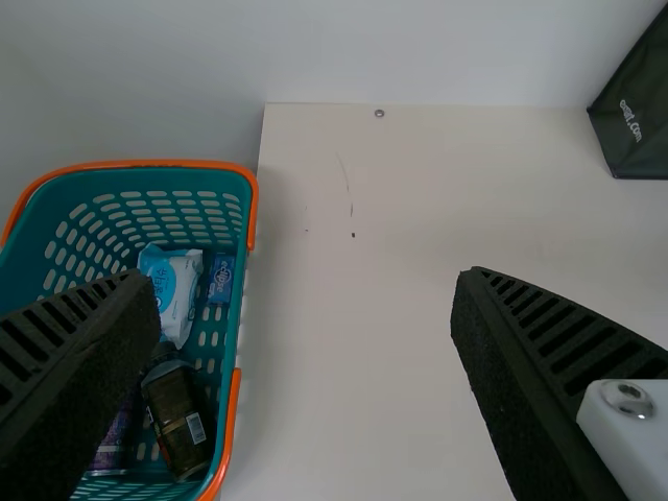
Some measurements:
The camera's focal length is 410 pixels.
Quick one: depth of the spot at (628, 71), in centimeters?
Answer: 52.2 centimeters.
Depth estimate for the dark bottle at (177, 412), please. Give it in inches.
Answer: 18.7 inches from the camera.
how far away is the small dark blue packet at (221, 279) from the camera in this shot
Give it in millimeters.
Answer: Approximately 603 millimeters.
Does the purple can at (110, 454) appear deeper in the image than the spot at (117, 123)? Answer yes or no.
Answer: no
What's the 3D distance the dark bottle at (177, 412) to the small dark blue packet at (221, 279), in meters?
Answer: 0.195 meters or so.
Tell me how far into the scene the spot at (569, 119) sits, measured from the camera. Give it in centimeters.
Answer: The spot at (569, 119) sits about 59.7 centimeters away.
